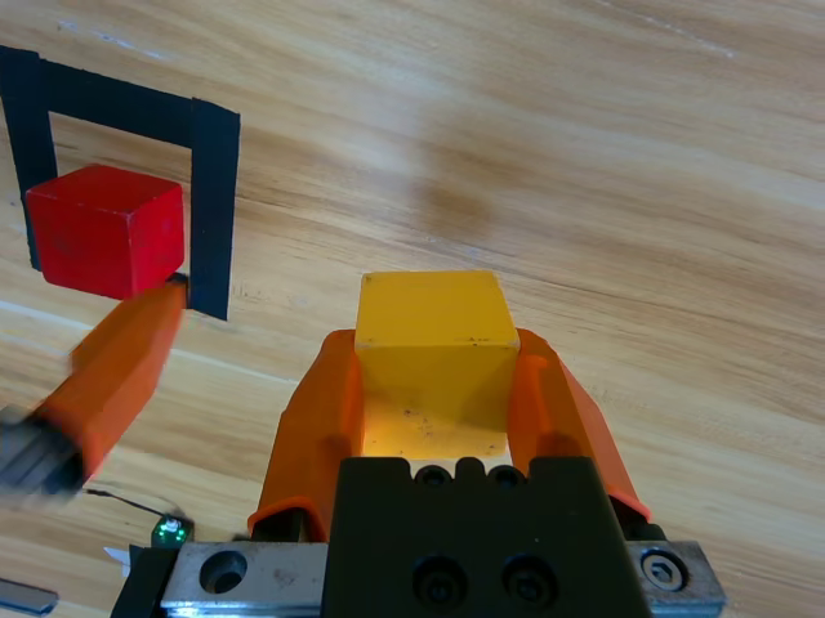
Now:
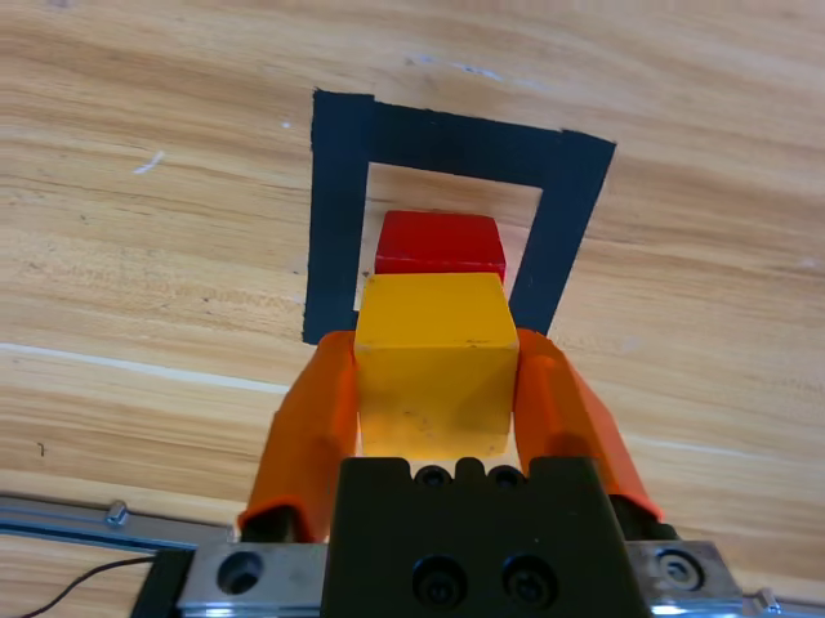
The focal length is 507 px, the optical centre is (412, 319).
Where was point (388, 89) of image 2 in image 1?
[46, 48]
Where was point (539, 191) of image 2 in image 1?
[189, 150]
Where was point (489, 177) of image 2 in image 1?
[146, 134]
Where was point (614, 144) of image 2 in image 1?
[238, 115]
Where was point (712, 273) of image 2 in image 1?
[351, 240]
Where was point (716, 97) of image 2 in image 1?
[308, 80]
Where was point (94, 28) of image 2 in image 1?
out of view
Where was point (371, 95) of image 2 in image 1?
[36, 53]
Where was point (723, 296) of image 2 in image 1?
[368, 263]
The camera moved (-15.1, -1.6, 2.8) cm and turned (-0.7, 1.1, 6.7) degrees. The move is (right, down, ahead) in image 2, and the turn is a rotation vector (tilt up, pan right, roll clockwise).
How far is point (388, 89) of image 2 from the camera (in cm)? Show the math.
In image 1: (46, 48)
Lens distortion: small
With the camera's turn undone = (46, 48) rotated by (0.7, -1.1, -6.7) degrees = (-2, 82)
Disparity in x = -2 - 388 = -390 px
Pixels from centre = -2 - 412 = -414 px
Depth = (focal length × move right - pixels from centre × move ahead) / disparity = (507 × (-15.1) - (-414) × 2.8) / (-390) = (-7655.7 - (-1159.2)) / (-390) = -6496.5 / (-390) = 16.7 cm
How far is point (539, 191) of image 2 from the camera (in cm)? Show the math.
In image 1: (189, 150)
Lens distortion: small
With the camera's turn undone = (189, 150) rotated by (0.7, -1.1, -6.7) degrees = (158, 170)
Disparity in x = 158 - 539 = -381 px
Pixels from centre = 158 - 412 = -254 px
Depth = (focal length × move right - pixels from centre × move ahead) / disparity = (507 × (-15.1) - (-254) × 2.8) / (-381) = (-7655.7 - (-711.2)) / (-381) = -6944.5 / (-381) = 18.2 cm
